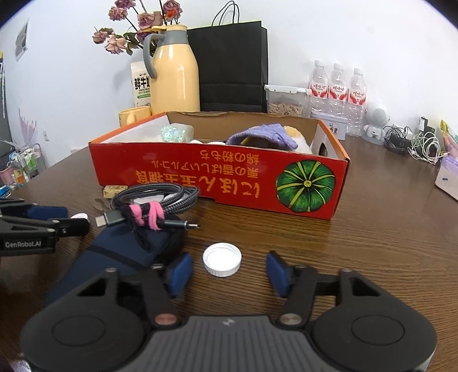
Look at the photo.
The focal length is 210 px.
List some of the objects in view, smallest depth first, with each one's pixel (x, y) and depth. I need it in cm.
red cardboard box: [293, 183], 20.2 cm
purple cloth: [275, 133], 25.8 cm
yellow thermos jug: [173, 70], 44.6 cm
yellow mug: [129, 116], 46.8 cm
clear plastic bottle: [357, 91], 48.7 cm
clear plastic container: [338, 125], 49.9 cm
clear plastic bottle: [338, 89], 51.0 cm
black paper bag: [232, 59], 51.1 cm
clear plastic container: [285, 100], 51.4 cm
clear plastic bottle: [318, 79], 52.7 cm

